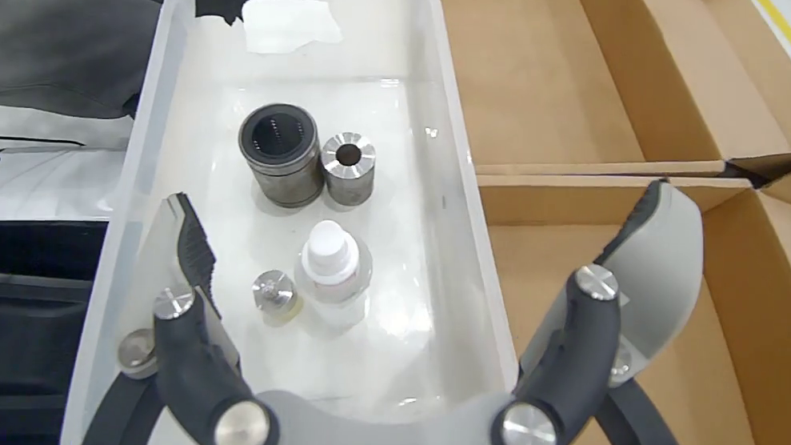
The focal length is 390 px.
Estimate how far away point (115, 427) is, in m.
0.073
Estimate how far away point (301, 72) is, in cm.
35.1
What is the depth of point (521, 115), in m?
0.359
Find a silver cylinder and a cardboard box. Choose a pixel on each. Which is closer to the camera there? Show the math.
Silver cylinder: pixel (278, 142), depth ~ 28.4 cm
Cardboard box: pixel (784, 379), depth ~ 23.3 cm
Compare the depths: 23.3 < 28.4
Closer: cardboard box
